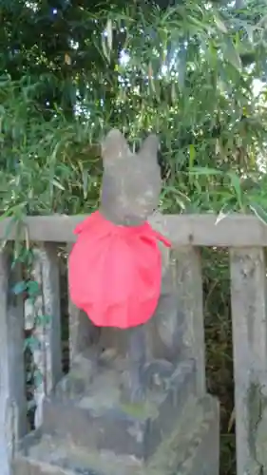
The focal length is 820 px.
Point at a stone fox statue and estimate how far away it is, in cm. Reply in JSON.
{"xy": [122, 253], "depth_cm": 152.9}
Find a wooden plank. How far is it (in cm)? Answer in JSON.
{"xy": [47, 323], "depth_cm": 189.6}
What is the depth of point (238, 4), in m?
1.967
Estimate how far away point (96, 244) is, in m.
1.563
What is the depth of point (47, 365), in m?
1.904
